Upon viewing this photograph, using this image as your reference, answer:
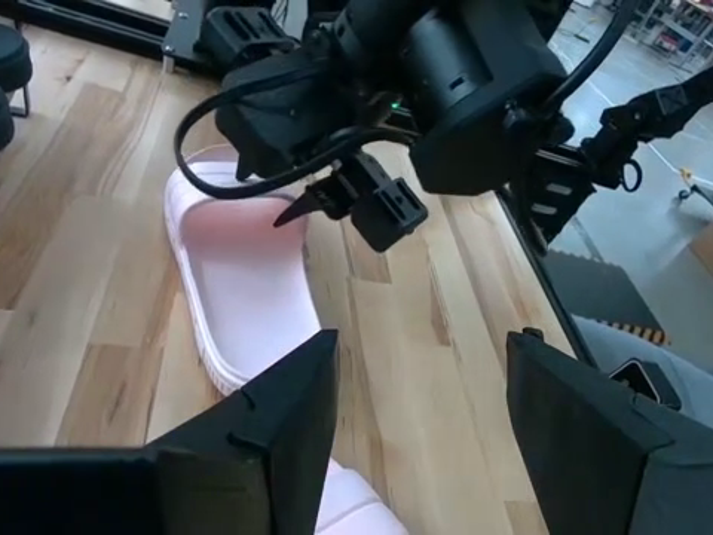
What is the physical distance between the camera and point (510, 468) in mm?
342

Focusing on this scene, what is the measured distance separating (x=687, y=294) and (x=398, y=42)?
290.5 centimetres

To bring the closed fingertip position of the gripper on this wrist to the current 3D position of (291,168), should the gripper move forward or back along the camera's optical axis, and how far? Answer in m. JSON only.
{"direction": "forward", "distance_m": 0.142}

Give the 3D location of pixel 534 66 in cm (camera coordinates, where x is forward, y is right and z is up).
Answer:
(19.1, 7.2, 8.2)

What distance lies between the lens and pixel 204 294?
355 millimetres

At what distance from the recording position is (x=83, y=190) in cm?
39.4

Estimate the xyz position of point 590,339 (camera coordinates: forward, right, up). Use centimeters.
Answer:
(48.4, 24.3, -7.5)

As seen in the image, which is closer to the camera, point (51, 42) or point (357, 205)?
point (357, 205)

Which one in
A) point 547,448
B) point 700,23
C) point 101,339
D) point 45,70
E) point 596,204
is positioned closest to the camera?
point 547,448

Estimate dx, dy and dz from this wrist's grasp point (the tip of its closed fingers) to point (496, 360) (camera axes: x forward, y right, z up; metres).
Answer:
(0.306, 0.106, -0.061)

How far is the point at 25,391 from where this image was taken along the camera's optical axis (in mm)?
275

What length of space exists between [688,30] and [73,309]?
18.633 feet

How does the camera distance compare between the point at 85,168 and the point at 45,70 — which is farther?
the point at 45,70

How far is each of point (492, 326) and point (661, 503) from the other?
1.317 ft

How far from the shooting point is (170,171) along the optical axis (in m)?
0.45

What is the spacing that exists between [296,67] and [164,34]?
1.423 ft

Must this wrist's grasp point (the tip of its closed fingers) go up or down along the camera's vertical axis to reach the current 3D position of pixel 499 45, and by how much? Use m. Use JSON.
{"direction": "up", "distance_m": 0.114}

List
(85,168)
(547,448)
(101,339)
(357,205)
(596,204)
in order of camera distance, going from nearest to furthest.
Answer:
1. (547,448)
2. (357,205)
3. (101,339)
4. (85,168)
5. (596,204)

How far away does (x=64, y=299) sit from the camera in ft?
1.05

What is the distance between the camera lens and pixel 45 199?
37.5 centimetres

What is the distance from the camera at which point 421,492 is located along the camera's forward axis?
0.31 meters

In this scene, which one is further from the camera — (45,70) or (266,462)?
(45,70)

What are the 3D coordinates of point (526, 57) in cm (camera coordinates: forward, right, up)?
(19.3, 7.0, 8.6)

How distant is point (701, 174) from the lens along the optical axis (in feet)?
11.68

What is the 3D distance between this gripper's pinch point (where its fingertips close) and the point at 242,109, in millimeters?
186

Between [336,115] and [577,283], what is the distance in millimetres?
2191

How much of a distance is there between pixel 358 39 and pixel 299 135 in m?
0.06
